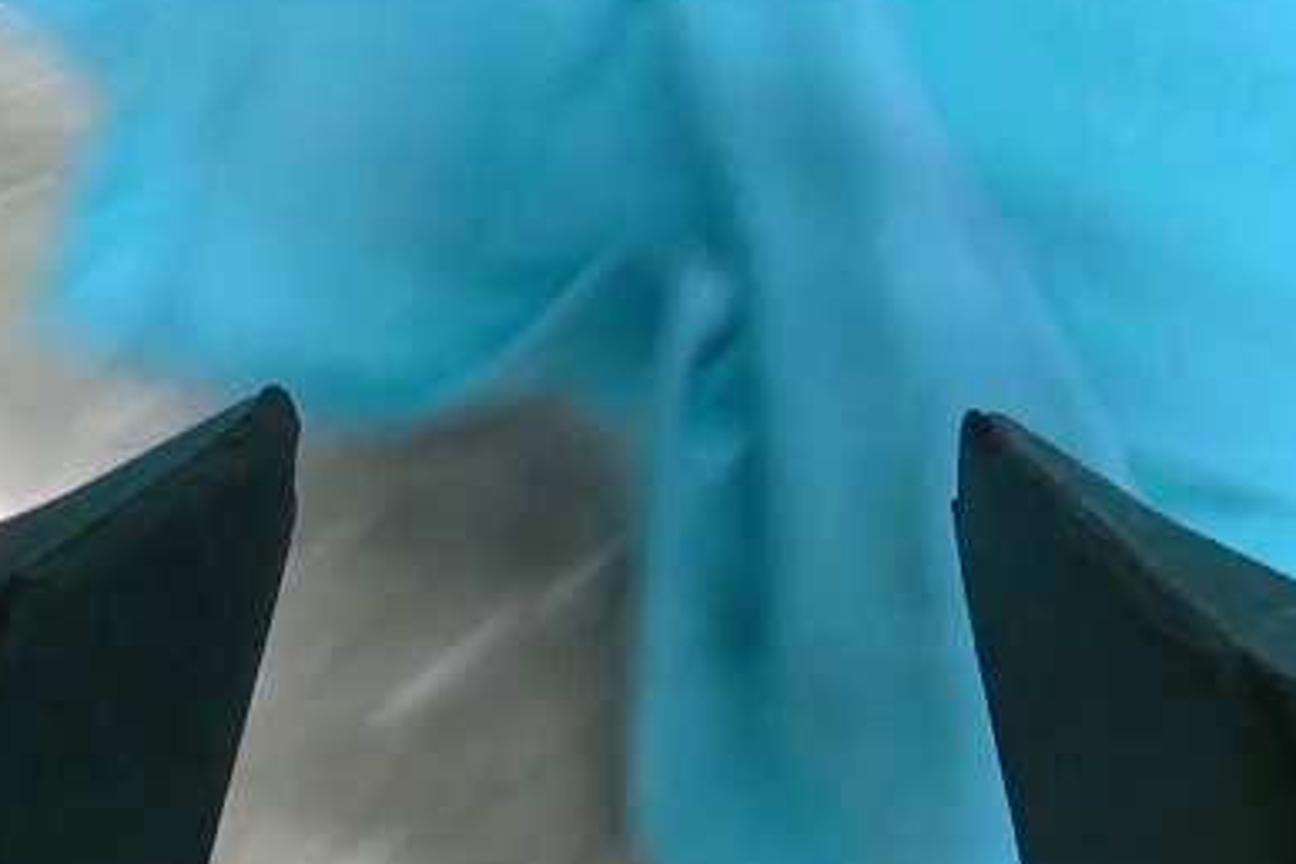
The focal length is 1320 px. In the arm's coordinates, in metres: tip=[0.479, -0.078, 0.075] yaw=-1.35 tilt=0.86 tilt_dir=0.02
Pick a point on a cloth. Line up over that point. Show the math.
Cloth: pixel (557, 11)
Going straight down, the gripper lands at: (563, 384)
Gap right in the picture ≈ -0.002 m
Gap up in the picture ≈ 0.055 m
Picture right, in the arm's axes = (cos(yaw), sin(yaw)) = (cos(-1.35), sin(-1.35)) = (0.219, -0.976)
Picture up, in the arm's axes = (-sin(yaw), cos(yaw)) = (0.976, 0.219)
Move = gap right × picture right + gap up × picture up = -0.002 × (0.219, -0.976) + 0.055 × (0.976, 0.219) = (0.053, 0.014) m
Target = tip + move = (0.479, -0.078) + (0.053, 0.014) = (0.532, -0.064) m
Length of the move = √(0.053² + 0.014²) = 0.055 m
Already lined up (within 0.02 m)? 0.055 ≥ 0.02, so no
